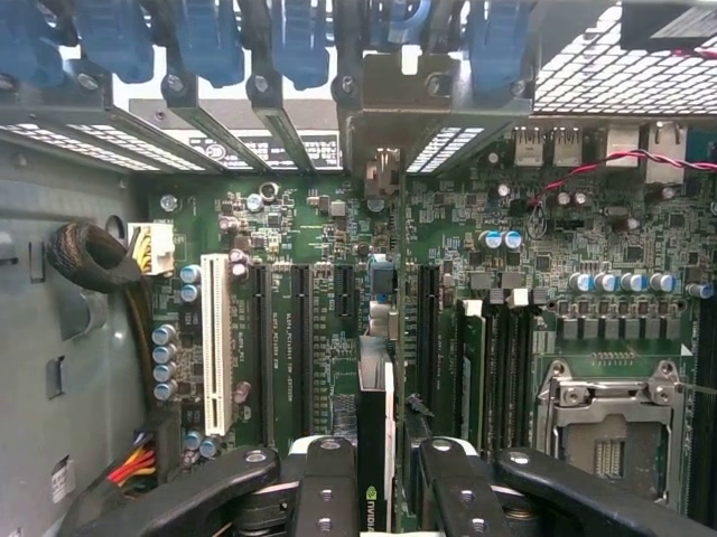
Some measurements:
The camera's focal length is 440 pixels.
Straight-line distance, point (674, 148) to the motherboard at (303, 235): 16.8 centimeters.
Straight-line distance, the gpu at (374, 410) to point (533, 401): 13.2 centimeters.
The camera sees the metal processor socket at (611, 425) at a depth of 22.2 centimeters.
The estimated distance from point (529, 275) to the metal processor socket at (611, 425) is 8.8 centimeters.
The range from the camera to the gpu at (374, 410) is 12.3 centimeters.
